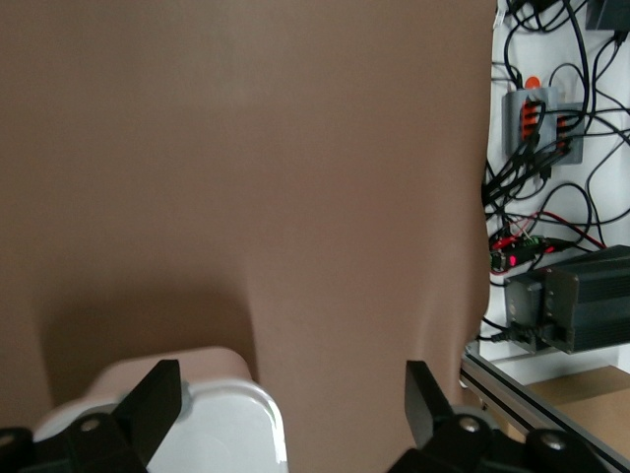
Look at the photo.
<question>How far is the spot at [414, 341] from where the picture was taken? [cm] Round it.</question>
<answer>60 centimeters.</answer>
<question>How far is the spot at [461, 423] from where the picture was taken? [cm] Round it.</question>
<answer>10 centimeters.</answer>
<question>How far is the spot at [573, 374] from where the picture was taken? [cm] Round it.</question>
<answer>71 centimeters.</answer>
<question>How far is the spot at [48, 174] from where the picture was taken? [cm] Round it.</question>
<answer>44 centimeters.</answer>
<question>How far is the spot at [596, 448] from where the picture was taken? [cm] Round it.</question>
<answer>41 centimeters.</answer>
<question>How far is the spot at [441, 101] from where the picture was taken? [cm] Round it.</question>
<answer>54 centimeters.</answer>
